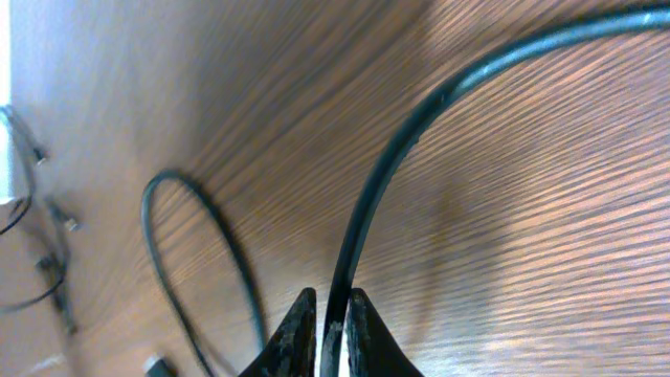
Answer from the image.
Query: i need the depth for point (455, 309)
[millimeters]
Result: 119 mm.
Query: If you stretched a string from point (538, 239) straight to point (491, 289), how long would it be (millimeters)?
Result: 23 mm.
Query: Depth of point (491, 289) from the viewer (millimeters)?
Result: 109 mm.
